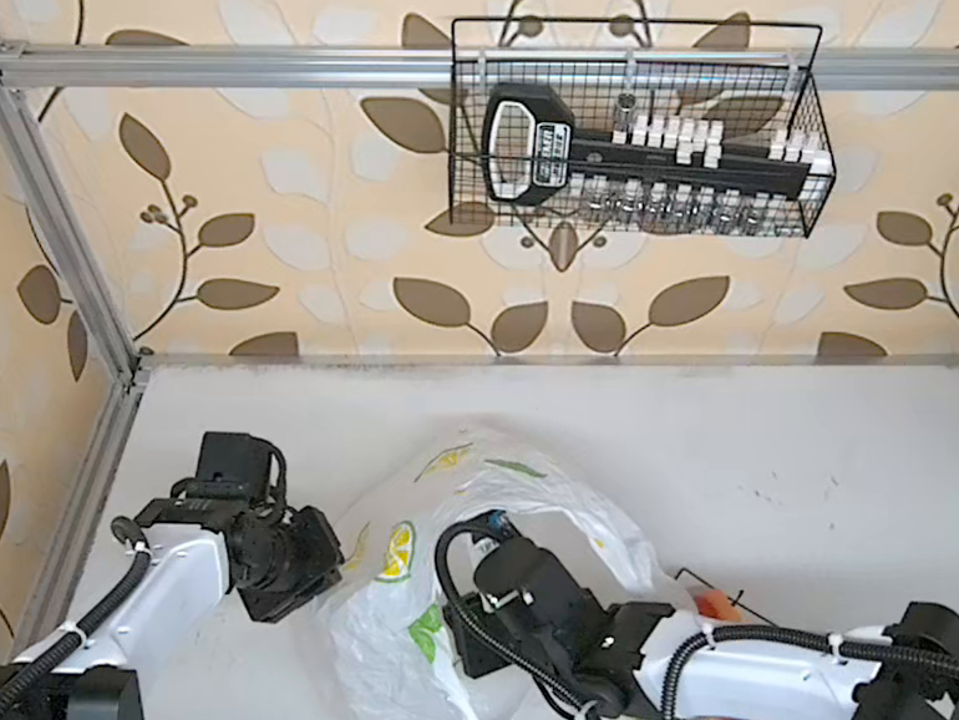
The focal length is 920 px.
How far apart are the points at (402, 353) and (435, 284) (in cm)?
12.7
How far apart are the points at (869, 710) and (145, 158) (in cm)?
94.4
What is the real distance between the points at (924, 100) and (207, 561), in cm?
86.5
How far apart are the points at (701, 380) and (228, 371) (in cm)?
63.3
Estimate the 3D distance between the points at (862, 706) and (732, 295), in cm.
78.2
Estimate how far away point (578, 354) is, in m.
1.257
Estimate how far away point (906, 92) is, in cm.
97.3
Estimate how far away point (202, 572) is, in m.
0.619
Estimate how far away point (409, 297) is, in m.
1.189
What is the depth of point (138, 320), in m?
1.230
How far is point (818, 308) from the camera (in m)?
1.203
